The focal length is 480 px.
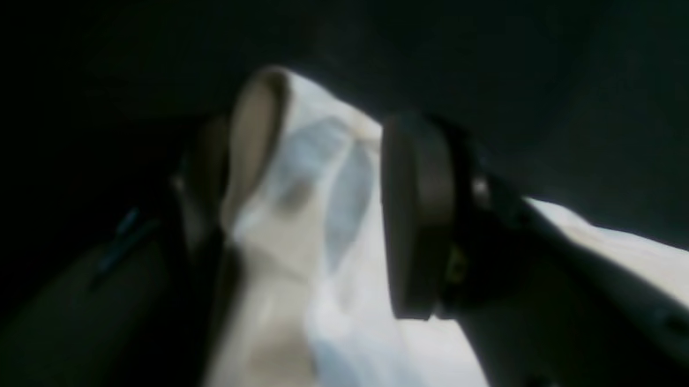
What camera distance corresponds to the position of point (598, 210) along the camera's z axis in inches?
6.81

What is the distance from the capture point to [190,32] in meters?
0.112

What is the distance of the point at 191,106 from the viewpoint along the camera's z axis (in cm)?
11.3

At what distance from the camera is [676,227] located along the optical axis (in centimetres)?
19.1

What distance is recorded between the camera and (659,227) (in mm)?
186

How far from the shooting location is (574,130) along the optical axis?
167 millimetres
